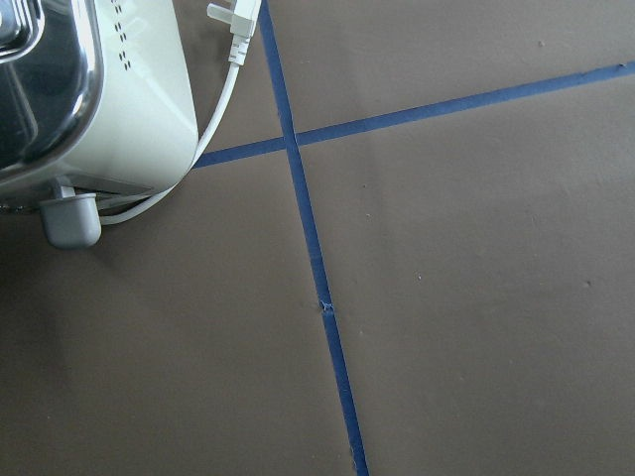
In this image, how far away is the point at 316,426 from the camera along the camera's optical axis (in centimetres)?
37.0

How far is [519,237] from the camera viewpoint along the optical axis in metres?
0.365

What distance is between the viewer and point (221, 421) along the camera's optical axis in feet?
1.217

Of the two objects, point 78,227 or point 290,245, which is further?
point 290,245

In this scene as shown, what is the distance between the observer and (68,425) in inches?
14.66

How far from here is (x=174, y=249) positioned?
0.369 m

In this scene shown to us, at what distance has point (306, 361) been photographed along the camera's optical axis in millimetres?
369

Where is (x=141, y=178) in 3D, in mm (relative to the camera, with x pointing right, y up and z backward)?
(-107, 38, -280)

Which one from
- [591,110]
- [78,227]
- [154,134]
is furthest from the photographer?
[591,110]

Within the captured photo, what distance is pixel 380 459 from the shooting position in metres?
0.370

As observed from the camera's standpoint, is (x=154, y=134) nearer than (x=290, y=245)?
Yes

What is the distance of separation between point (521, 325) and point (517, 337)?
1.0 centimetres

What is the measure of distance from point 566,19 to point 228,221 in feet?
1.016

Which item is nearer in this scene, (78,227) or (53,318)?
(78,227)

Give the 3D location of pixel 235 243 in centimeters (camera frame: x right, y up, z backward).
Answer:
(-6.6, -0.2, -36.8)

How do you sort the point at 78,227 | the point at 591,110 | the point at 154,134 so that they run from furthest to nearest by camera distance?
the point at 591,110 > the point at 154,134 > the point at 78,227

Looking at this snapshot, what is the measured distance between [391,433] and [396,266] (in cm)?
13.5

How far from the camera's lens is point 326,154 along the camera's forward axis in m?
0.365

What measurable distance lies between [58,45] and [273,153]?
0.197 metres

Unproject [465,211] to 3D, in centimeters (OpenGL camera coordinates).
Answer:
(11.7, 2.3, -36.5)

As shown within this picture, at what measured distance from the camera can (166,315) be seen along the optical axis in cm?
37.0

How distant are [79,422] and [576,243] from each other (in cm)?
42.3

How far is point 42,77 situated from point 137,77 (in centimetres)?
5.3
